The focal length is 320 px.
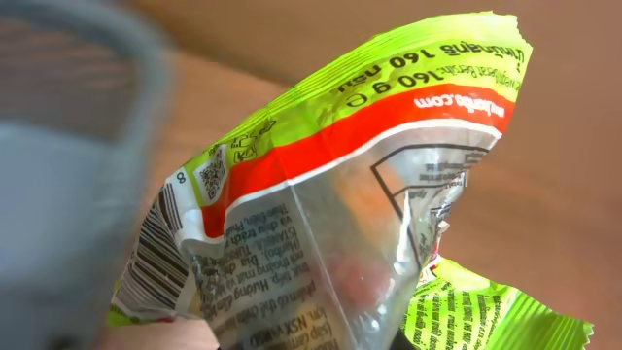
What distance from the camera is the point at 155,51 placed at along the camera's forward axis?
579 millimetres

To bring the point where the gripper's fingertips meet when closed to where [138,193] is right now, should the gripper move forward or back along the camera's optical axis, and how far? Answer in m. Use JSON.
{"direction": "forward", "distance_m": 0.375}

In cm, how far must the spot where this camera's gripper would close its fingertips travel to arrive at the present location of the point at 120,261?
43.4

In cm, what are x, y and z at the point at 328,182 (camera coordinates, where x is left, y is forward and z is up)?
(-0.3, 6.8, -0.1)

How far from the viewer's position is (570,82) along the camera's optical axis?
53.0cm

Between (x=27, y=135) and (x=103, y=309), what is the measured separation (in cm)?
26.8

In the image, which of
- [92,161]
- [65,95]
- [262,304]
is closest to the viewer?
[262,304]

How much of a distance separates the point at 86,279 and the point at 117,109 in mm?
271

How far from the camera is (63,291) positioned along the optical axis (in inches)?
15.72

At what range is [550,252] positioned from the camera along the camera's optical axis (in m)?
0.759

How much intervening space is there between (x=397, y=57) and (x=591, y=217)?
42.55 inches

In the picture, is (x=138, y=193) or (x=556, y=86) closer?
(x=138, y=193)

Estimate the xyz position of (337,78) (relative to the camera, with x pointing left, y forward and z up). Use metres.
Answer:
(-0.007, 0.086, 0.027)

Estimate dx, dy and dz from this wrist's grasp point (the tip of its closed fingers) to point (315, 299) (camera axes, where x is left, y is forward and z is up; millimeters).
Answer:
(-2, -32, 9)

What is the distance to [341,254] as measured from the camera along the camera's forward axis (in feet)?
0.212

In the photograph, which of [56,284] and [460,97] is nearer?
[460,97]

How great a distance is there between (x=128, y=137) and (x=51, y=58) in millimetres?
186

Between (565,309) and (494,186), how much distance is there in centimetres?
31.6

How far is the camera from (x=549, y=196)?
0.825 meters

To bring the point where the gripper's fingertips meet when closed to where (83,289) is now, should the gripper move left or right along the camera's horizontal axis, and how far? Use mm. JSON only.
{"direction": "left", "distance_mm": 298}

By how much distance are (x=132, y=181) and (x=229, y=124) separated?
0.630 feet

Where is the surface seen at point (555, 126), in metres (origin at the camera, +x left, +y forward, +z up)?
(-0.496, 0.638, 0.100)

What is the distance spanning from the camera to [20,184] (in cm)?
42.1

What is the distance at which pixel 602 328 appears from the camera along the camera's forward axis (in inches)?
28.92

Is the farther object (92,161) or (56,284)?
(92,161)

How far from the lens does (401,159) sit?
70 mm

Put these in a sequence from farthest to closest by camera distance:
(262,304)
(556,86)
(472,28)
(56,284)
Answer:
(556,86), (56,284), (472,28), (262,304)
